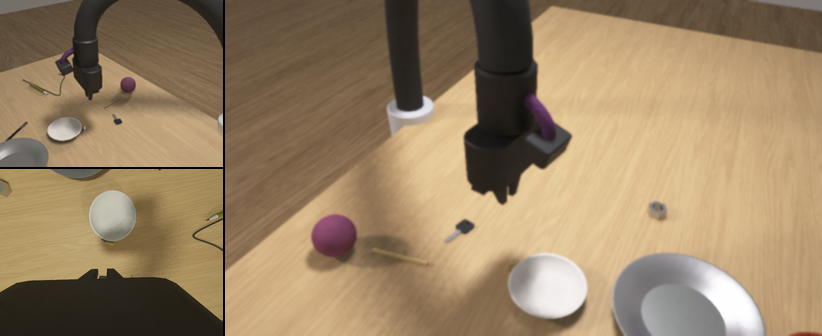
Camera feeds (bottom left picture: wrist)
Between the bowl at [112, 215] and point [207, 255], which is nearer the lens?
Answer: From the camera's viewpoint, the closer of point [207, 255] and the bowl at [112, 215] is the bowl at [112, 215].
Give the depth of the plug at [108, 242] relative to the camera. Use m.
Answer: The depth of the plug at [108, 242] is 0.196 m.
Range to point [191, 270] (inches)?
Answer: Point [191, 270] lies at roughly 9.2 in from the camera.
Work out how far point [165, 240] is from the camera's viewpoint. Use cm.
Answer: From the viewpoint of this photo, point [165, 240] is 20.8 cm away.
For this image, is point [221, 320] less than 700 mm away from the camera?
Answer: nope
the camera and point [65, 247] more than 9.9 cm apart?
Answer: yep
